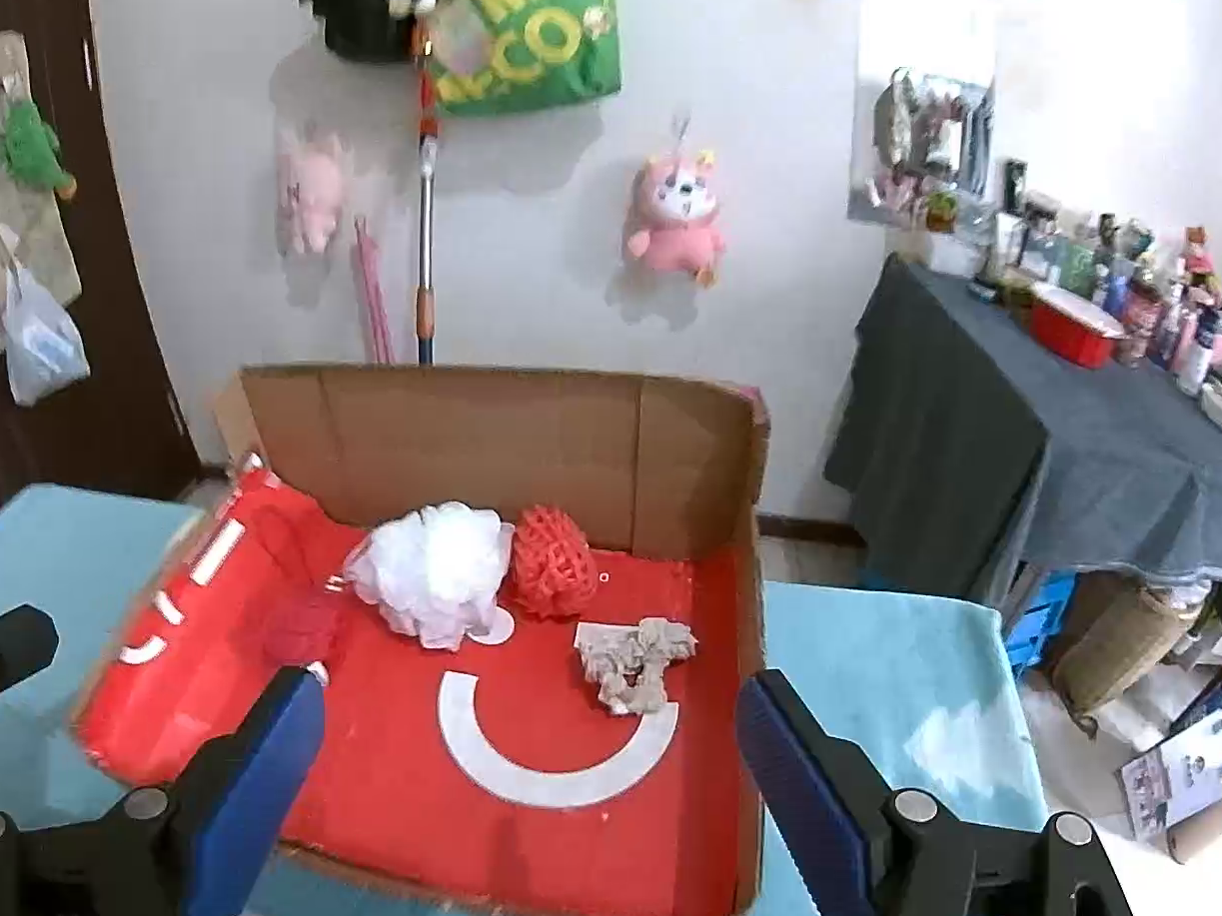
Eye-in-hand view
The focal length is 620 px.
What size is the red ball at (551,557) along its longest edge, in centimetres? approximately 7.0cm
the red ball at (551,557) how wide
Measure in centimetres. approximately 4.9cm
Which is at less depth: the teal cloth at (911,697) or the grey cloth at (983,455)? the teal cloth
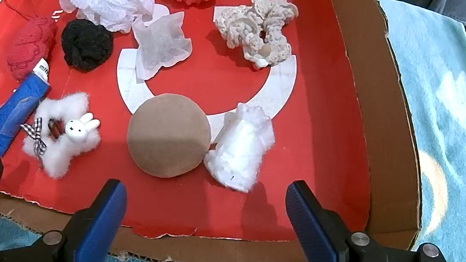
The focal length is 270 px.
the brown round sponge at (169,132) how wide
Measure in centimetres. approximately 5.3cm
